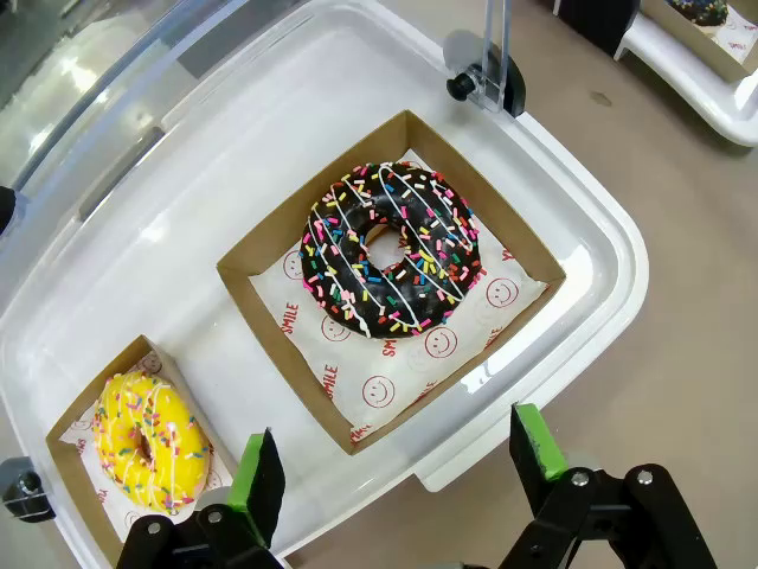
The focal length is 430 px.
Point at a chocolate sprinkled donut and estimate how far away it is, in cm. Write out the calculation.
Position in the image: (400, 301)
Opposite edges: (331, 185), (449, 315)
Size in pixels = sqrt((449 - 331)^2 + (315 - 185)^2) = 176 px
Actual size: about 9.1 cm
Depth = focal length * actual size / size in pixels = 430 * 9.1 / 176 = 22.2 cm
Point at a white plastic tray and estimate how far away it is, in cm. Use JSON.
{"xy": [338, 65], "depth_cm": 27.5}
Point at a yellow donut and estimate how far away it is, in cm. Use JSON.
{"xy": [151, 443], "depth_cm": 21.9}
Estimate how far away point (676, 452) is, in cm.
20.8
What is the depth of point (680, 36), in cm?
22.1
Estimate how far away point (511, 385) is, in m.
0.214
